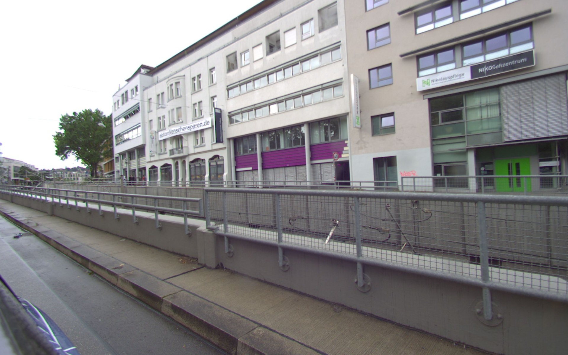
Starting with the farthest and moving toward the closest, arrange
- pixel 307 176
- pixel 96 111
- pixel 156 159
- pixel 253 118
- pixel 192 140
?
pixel 96 111 > pixel 156 159 > pixel 192 140 > pixel 253 118 > pixel 307 176

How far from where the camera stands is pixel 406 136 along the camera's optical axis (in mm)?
21545

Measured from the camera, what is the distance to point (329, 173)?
87.9ft

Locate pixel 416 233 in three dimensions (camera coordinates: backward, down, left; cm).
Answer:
(-1010, 190, -466)

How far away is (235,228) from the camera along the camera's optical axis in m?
16.3

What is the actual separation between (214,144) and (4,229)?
27620 mm

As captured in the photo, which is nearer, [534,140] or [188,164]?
[534,140]

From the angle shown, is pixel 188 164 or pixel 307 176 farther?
pixel 188 164

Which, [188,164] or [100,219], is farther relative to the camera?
[188,164]

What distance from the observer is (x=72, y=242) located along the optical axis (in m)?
6.33

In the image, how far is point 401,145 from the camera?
857 inches

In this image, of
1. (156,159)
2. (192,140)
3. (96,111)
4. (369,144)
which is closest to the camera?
(369,144)

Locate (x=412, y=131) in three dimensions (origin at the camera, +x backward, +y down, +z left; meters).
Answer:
(-21.28, -3.17, -9.58)

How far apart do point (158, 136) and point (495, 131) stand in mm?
41792

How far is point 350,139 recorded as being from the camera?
24.3 metres

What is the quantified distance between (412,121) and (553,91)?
296 inches

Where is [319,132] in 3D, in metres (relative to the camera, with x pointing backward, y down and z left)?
(-27.41, -3.99, -3.71)

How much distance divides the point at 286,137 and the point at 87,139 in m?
61.4

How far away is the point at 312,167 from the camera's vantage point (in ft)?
91.4

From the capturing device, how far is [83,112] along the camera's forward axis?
253 ft

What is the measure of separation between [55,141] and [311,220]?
8443 centimetres

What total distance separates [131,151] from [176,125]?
785 inches

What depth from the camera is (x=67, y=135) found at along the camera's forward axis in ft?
216
